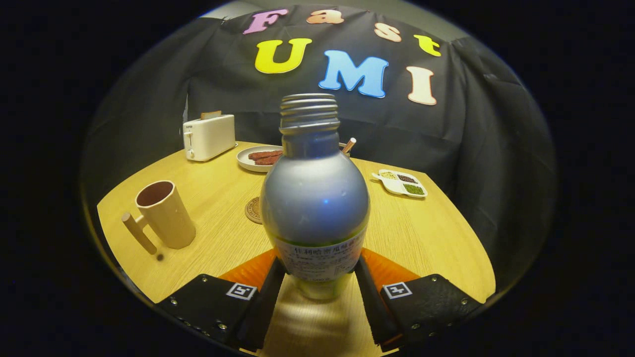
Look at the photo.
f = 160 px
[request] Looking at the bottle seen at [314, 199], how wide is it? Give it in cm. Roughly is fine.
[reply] 5 centimetres
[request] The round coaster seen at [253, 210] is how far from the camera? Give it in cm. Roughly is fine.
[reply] Roughly 29 centimetres from the viewpoint.
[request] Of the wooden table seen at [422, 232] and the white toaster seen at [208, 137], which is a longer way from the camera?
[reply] The white toaster lies farther out.
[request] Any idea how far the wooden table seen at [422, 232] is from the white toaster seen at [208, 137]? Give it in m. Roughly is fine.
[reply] Straight line: 0.71 metres.
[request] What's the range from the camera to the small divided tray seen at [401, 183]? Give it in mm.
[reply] Maybe 450 millimetres.
